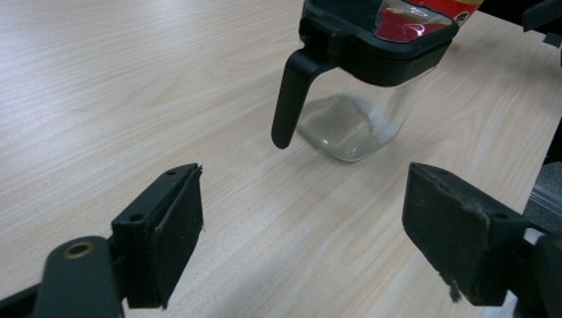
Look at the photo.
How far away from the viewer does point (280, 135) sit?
Point (280, 135) sits about 17 cm away.
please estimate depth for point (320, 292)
Depth: 14 cm.
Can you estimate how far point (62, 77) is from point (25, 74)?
3 cm or so.
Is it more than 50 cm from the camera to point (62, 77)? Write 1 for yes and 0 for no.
0
